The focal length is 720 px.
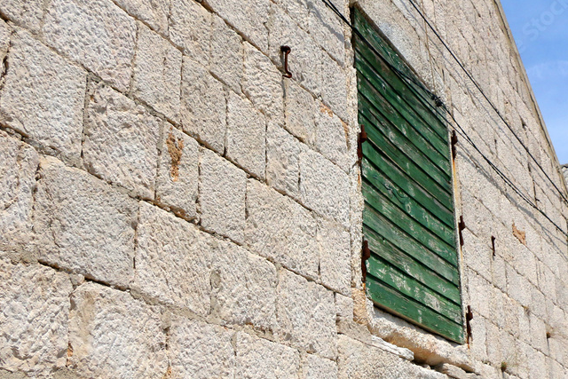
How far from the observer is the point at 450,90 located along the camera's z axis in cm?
521

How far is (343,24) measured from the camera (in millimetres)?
3810

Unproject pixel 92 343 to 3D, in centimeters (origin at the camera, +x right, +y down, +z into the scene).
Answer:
(-52, 42, 193)

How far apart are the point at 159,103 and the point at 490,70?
444cm

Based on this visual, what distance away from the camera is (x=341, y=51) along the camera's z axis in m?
3.71

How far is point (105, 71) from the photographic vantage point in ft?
7.18

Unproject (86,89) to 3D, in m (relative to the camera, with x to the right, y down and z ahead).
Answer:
(-0.58, -0.29, 2.11)

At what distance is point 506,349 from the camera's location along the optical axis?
16.2 feet

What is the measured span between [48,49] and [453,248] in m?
3.13

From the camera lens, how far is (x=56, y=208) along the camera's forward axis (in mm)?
1919

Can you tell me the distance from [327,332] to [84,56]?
1.48 m

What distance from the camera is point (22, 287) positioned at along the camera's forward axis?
5.86 ft

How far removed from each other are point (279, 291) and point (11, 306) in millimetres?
1159

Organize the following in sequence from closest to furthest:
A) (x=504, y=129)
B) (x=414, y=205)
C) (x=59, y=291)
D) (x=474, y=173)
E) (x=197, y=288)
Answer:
(x=59, y=291)
(x=197, y=288)
(x=414, y=205)
(x=474, y=173)
(x=504, y=129)

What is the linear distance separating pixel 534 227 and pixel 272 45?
4.07 m

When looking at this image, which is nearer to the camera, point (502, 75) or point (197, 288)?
point (197, 288)

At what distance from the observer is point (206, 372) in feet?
7.44

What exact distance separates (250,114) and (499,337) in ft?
9.56

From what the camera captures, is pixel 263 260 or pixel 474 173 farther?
pixel 474 173

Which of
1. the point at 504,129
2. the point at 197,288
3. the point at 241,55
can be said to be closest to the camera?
the point at 197,288

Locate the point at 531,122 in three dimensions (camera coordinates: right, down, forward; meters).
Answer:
(2.43, -0.66, 7.09)

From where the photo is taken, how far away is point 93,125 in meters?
2.10
